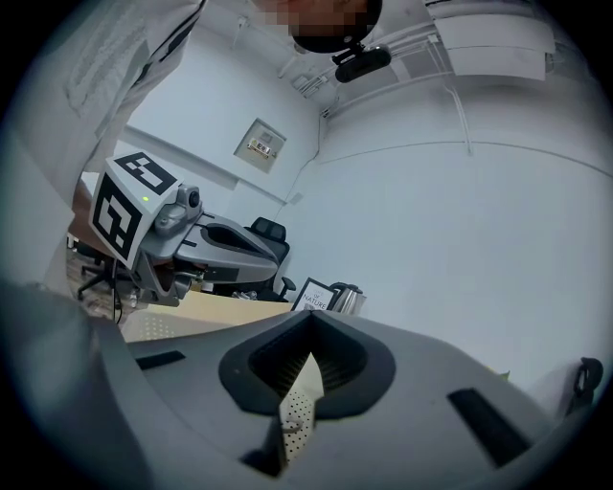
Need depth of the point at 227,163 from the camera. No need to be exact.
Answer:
~51 in
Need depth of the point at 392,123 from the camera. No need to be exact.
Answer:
~40 in
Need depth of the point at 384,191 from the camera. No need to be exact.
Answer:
~38 in
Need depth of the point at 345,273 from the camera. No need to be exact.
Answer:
~41 in
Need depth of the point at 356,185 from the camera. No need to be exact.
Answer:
~47 in
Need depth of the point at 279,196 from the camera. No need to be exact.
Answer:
~67 in
